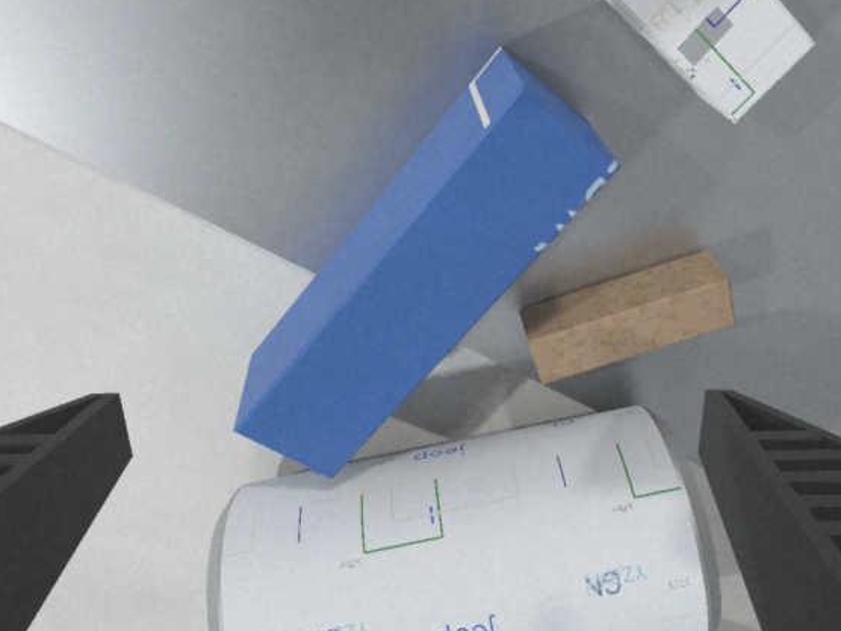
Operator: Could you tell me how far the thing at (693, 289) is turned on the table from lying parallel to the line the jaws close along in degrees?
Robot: 16 degrees
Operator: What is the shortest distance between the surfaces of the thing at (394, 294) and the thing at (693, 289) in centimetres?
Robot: 2.3 centimeters
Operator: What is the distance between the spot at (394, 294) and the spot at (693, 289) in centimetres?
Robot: 7.8 centimeters
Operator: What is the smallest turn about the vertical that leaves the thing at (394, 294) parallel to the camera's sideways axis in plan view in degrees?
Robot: 52 degrees
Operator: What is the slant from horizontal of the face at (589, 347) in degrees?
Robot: 0 degrees
